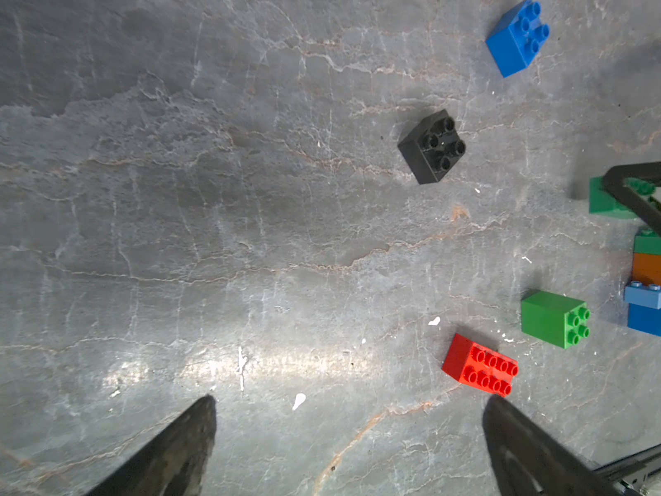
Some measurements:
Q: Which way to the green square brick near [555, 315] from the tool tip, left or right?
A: right
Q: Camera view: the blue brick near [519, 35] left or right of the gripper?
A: right
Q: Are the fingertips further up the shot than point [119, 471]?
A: yes
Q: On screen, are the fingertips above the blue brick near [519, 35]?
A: no
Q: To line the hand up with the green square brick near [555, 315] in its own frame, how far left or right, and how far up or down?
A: right: 18.0 cm / down: 6.7 cm
